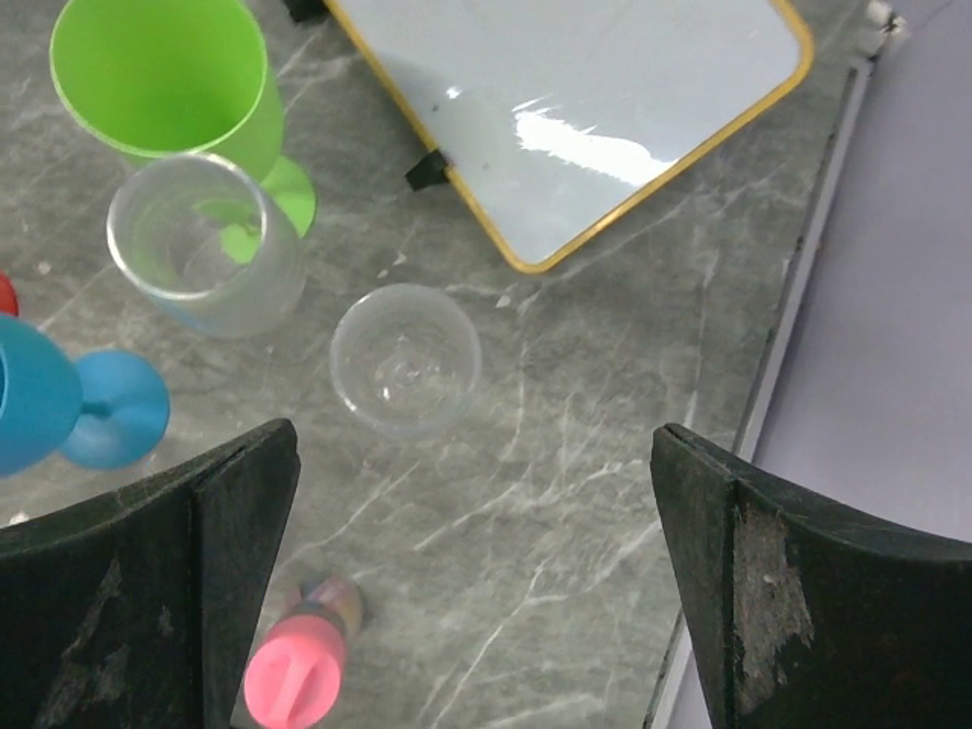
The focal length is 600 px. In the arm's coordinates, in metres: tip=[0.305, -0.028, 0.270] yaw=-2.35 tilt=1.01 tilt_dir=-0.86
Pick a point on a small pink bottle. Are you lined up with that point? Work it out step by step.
Small pink bottle: at (292, 682)
Where the gripper would land if it went straight down: (439, 430)
Offset right in the image ~ -0.067 m
Offset up in the image ~ -0.110 m
Image right, in the arm's axes = (cos(yaw), sin(yaw)) = (cos(-2.35), sin(-2.35)) = (-0.703, -0.711)
Image up, in the arm's axes = (-sin(yaw), cos(yaw)) = (0.711, -0.703)
Move = offset right * image right + offset up * image up = -0.067 * (-0.703, -0.711) + (-0.110) * (0.711, -0.703) = (-0.031, 0.125) m
New position = tip + move = (0.305, -0.028) + (-0.031, 0.125) = (0.274, 0.097) m
Length of the move = sqrt((-0.031)**2 + 0.125**2) = 0.129 m
Lined up (within 0.02 m)? 0.129 >= 0.02, so no
